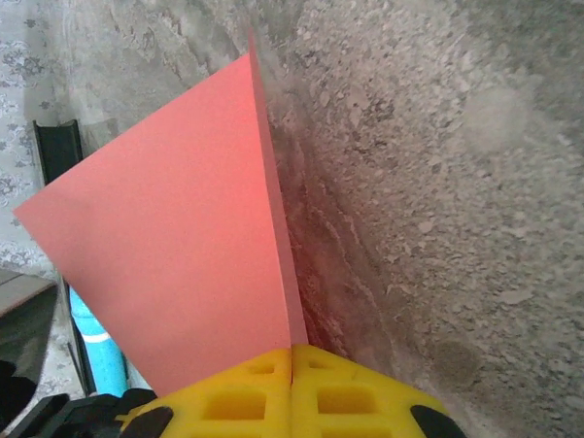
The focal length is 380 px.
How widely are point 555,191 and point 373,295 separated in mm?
52

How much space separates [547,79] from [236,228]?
7.4 cm

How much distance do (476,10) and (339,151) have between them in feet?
0.150

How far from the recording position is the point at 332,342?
0.123 metres

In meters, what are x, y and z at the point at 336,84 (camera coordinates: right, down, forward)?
(0.012, -0.036, 0.102)

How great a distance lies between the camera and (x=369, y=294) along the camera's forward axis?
0.347 ft

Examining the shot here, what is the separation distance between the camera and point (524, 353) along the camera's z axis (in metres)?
0.074

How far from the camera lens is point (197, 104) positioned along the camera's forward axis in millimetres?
101

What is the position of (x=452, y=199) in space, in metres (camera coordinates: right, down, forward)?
(0.034, -0.004, 0.081)

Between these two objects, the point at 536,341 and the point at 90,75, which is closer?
the point at 536,341

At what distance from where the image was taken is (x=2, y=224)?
0.563 meters

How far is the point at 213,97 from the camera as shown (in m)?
0.099

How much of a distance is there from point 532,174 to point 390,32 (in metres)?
0.044

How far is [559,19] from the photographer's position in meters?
0.061

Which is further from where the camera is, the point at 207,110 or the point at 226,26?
the point at 226,26

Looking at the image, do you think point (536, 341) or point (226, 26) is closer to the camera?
point (536, 341)

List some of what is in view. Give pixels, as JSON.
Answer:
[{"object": "paper plane", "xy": [170, 241]}]

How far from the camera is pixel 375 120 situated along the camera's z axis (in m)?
0.094
